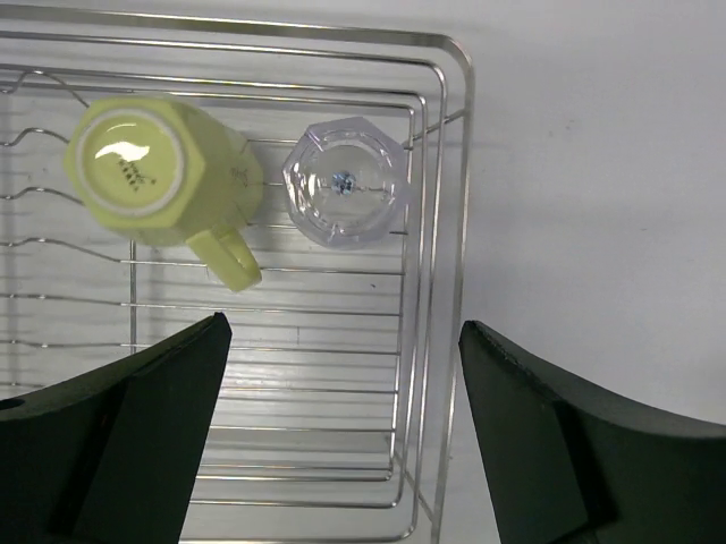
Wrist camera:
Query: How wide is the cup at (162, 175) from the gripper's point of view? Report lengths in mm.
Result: Maybe 70 mm.
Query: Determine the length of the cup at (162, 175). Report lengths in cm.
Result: Roughly 10.9 cm at its longest.
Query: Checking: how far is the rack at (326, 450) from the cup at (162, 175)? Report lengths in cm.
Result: Roughly 25.5 cm in a straight line.
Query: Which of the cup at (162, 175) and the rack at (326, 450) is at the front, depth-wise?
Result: The cup is closer to the camera.
